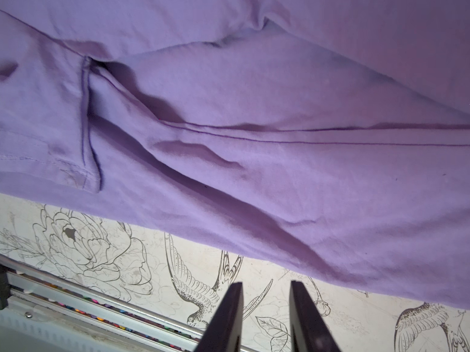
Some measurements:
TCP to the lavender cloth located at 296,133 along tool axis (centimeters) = 9
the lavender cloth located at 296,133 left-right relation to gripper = right
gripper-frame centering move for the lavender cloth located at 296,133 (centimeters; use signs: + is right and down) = 2, -5
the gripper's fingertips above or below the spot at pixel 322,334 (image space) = above
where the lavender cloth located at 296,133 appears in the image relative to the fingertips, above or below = above
